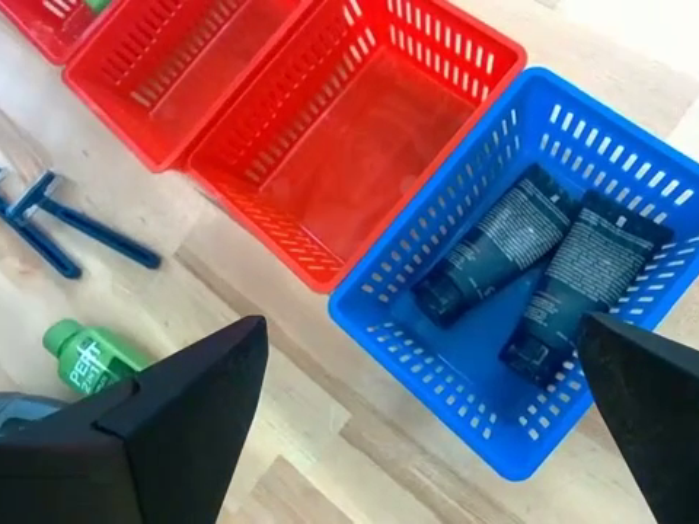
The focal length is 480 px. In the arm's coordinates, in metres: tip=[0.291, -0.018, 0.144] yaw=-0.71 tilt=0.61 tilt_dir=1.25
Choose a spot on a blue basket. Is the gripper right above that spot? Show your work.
Blue basket: pixel (481, 347)
Where the gripper would land: (482, 350)
Error right in the picture ≈ 0.000 m
Error up in the picture ≈ 0.001 m
Picture right, in the arm's axes = (cos(yaw), sin(yaw)) = (cos(-0.71), sin(-0.71)) = (0.758, -0.652)
Picture up, in the arm's axes = (-sin(yaw), cos(yaw)) = (0.652, 0.758)
Move = error right * picture right + error up * picture up = 0.000 * (0.758, -0.652) + 0.001 * (0.652, 0.758) = (0.001, 0.001) m
New position = tip + move = (0.291, -0.018) + (0.001, 0.001) = (0.292, -0.017) m
Length of the move = sqrt(0.001^2 + 0.001^2) = 0.001 m
Lined up (within 0.02 m)? 0.001 < 0.02, so yes
